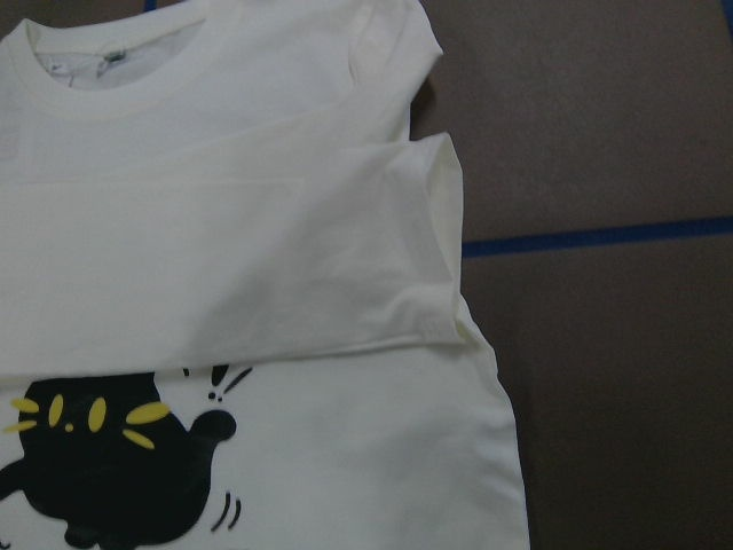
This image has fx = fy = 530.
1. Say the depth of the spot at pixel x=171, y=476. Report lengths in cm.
30.2 centimeters
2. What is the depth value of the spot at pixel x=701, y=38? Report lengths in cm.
31.9 centimeters
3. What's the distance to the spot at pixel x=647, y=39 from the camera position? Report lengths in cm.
32.5 centimeters
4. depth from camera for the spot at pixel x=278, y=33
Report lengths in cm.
38.1 centimeters
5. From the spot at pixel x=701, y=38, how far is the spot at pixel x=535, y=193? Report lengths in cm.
14.1 centimeters
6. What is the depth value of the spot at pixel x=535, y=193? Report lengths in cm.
31.1 centimeters
